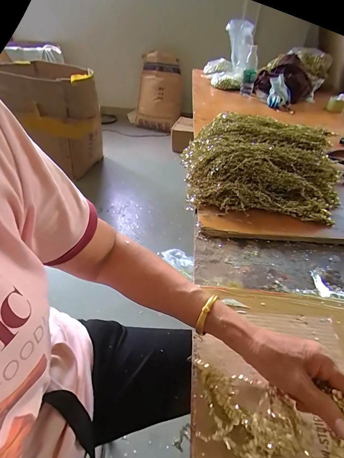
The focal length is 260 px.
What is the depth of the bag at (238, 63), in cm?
125.7
